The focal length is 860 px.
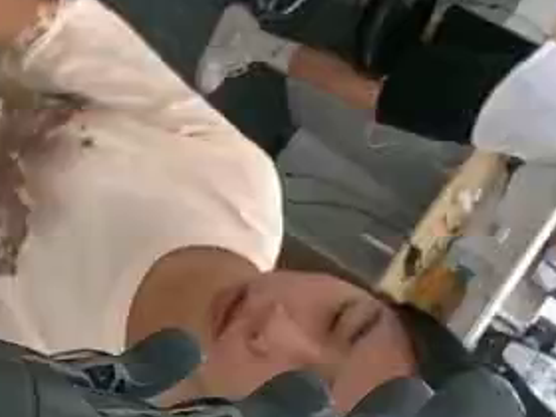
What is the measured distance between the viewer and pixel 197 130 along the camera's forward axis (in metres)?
0.842

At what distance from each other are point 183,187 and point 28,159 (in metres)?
0.151

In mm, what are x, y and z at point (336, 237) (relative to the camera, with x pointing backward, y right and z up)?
(-2633, 181, -86)

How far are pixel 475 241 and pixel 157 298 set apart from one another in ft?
7.361

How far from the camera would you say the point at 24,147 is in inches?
32.55

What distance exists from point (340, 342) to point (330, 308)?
0.093ft

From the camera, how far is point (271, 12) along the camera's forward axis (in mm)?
2544

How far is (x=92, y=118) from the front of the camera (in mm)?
838

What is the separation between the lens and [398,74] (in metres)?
2.234

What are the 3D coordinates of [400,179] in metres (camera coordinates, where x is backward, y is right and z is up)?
(-2.828, 0.404, 0.097)

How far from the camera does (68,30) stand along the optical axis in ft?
2.781

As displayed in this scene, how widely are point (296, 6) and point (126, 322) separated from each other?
2.023 metres

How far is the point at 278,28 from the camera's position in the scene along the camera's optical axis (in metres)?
2.622

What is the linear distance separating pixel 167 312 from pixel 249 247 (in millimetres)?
109

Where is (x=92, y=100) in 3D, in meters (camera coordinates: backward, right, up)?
(-0.856, -0.184, 0.108)

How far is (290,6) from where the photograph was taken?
2615 millimetres

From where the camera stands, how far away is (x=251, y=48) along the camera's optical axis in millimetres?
2409
